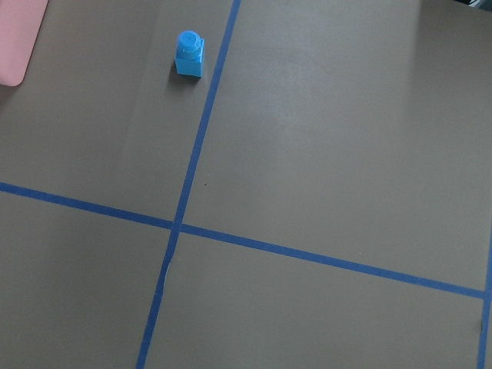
Ignore everything else; how wide is the small blue block @ (190, 46)?
My estimate is 1.3 inches.
